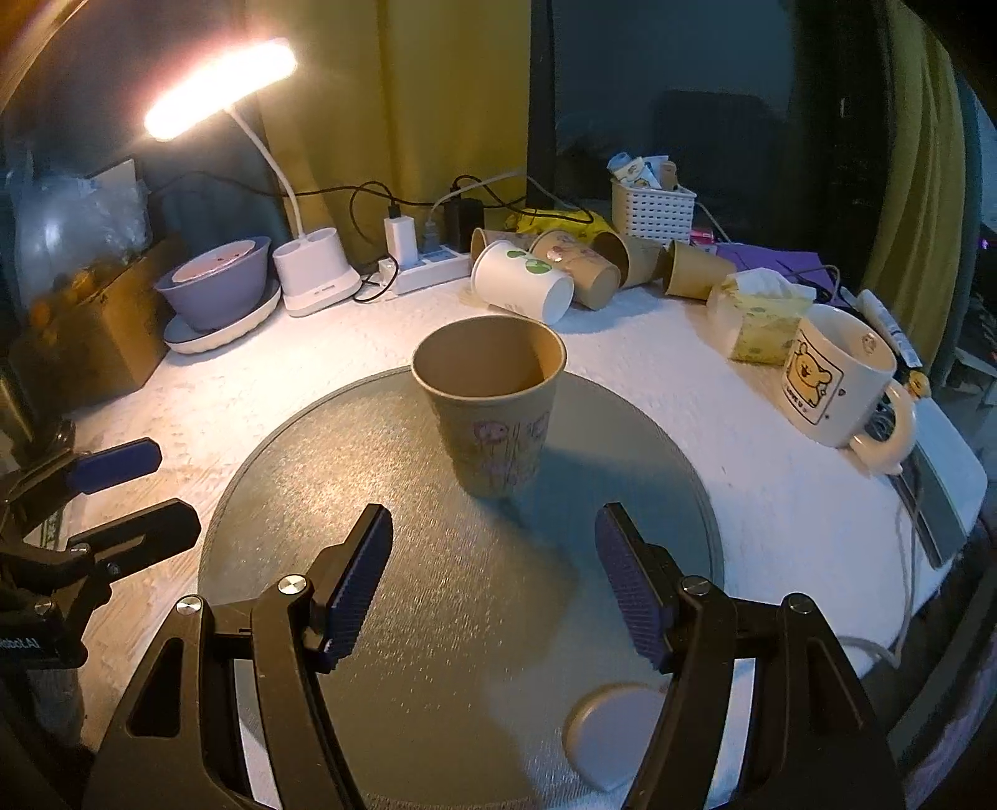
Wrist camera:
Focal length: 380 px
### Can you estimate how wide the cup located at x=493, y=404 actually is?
0.063 meters

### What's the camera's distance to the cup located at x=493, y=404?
0.157 meters

